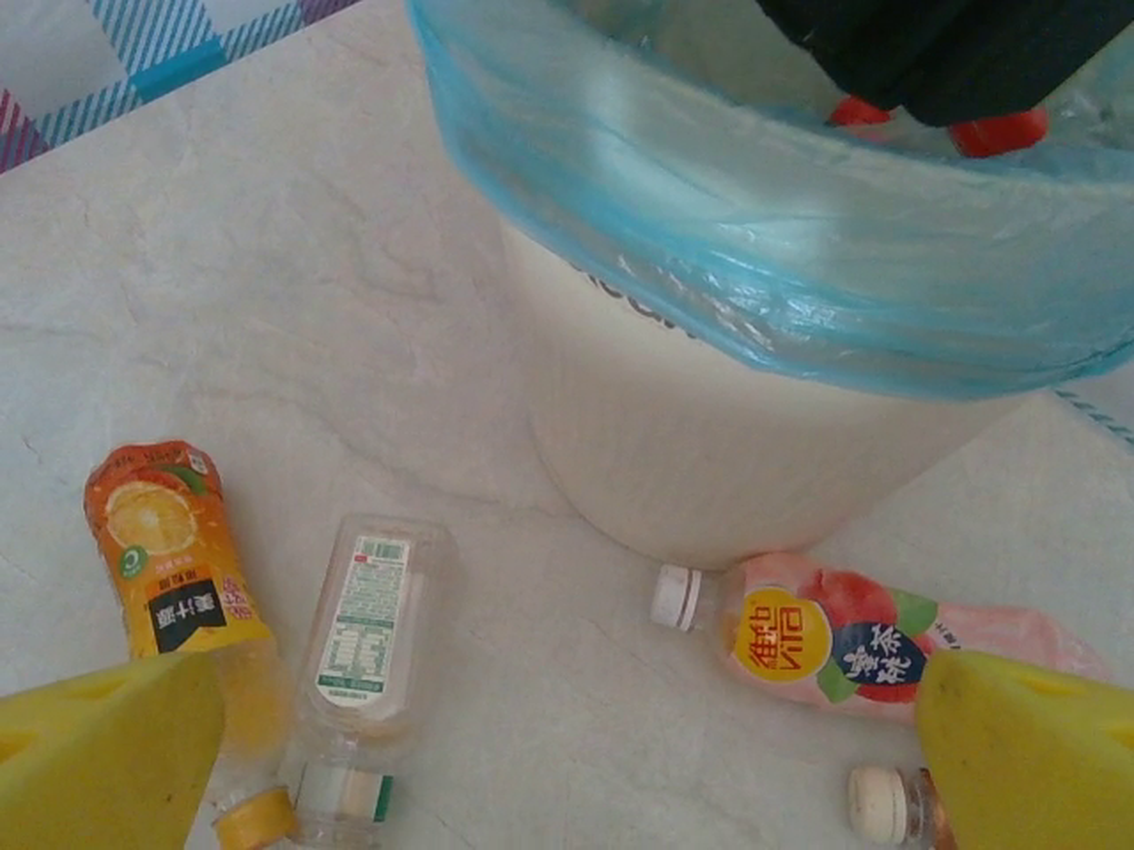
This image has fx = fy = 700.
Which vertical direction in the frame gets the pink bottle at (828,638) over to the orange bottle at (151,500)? up
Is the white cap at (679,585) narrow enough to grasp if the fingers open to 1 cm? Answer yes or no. no
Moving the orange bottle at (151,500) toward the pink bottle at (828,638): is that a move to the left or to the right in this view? right
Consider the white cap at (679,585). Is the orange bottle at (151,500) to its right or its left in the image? left
